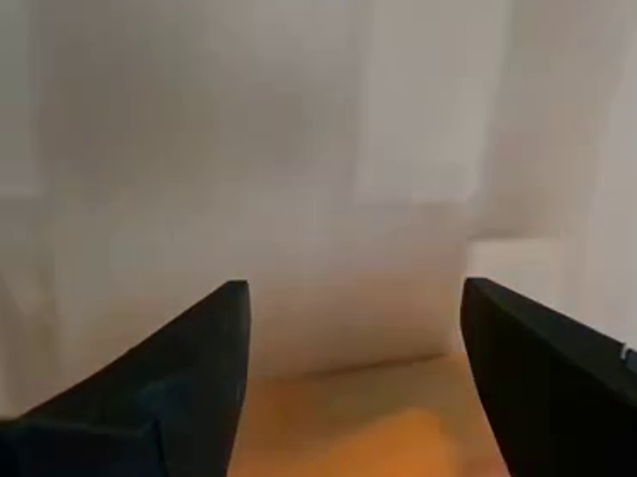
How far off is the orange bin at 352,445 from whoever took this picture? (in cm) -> The range from the camera to the orange bin at 352,445 is 17.0 cm.
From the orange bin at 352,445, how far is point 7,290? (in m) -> A straight line from the orange bin at 352,445 to point 7,290 would be 0.114 m long.
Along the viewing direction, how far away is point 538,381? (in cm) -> Point 538,381 sits 8.2 cm from the camera.
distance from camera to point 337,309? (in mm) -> The distance between the lens and point 337,309 is 198 mm.
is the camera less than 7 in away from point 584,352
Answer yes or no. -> yes
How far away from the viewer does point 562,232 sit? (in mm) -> The z-distance from the camera to point 562,232 is 213 mm.
